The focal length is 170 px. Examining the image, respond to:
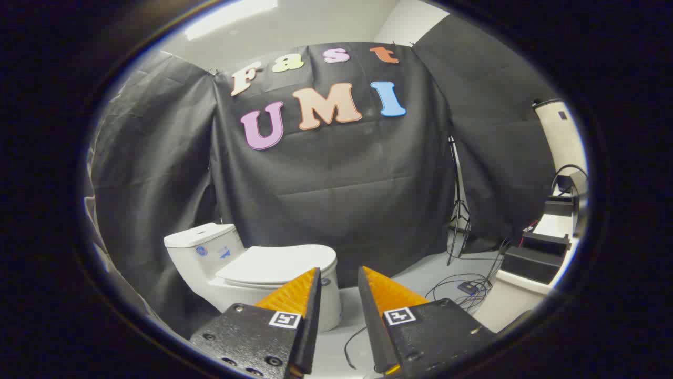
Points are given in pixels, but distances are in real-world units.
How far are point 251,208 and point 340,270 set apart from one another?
66.5 centimetres

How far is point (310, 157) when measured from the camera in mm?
880

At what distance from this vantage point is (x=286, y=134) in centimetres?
87.7

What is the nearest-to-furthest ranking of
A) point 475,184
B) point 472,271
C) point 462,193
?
point 472,271
point 475,184
point 462,193

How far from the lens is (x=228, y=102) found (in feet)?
2.816

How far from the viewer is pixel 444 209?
97.9 cm

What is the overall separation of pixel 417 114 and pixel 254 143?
101.1 centimetres

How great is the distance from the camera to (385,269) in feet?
2.977

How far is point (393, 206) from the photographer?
88.8 cm

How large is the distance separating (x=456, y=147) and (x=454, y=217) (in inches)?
23.32

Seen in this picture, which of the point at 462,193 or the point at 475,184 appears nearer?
the point at 475,184

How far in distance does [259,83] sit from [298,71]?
11.80 inches

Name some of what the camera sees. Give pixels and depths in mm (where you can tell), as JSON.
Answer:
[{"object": "thin black tripod stand", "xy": [459, 205], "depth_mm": 1001}, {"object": "little square black-and-white marker tag", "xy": [284, 319]}, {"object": "black cloth wall", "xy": [342, 184], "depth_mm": 879}, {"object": "white table", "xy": [505, 300]}, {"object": "white ceramic toilet", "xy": [231, 286]}, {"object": "pale grey floor", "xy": [415, 274], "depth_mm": 885}]

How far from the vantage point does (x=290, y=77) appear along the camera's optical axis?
86.9 cm

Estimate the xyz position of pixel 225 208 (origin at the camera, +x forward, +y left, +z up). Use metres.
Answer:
(0.829, 0.688, -0.105)

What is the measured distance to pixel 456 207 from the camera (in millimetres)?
1062

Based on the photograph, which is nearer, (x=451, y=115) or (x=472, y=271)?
(x=472, y=271)

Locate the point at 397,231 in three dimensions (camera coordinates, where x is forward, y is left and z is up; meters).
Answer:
(0.902, -0.316, -0.247)
